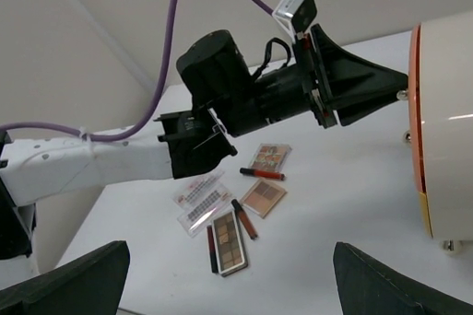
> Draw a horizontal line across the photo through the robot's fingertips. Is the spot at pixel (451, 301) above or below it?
below
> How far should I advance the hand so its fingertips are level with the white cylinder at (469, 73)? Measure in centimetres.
20
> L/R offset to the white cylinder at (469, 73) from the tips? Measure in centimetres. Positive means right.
+20
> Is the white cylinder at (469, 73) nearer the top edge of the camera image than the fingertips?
yes
